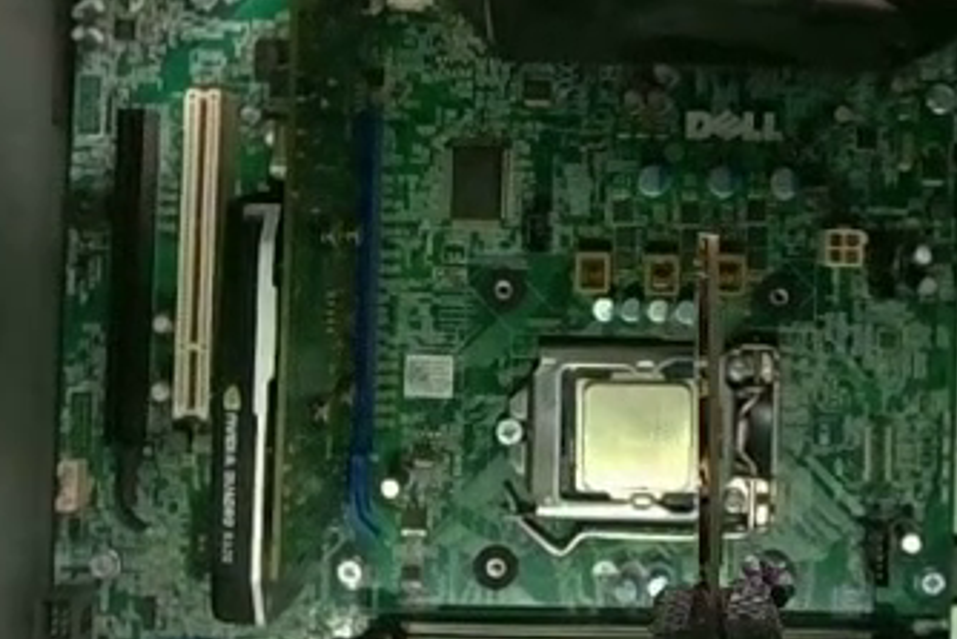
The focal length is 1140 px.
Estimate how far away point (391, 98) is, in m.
0.311
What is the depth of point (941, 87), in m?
0.314
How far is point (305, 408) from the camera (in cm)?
25.3
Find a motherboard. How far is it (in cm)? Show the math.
Position in the image: (382, 385)
Edges: (63, 365), (954, 371)
Apparent size = √((954 - 63)² + (371 - 365)²) = 891 px
Physical size ≈ 24.3 cm
Depth = focal length · physical size / apparent size = 1140 · 24.3 / 891 = 31.1 cm
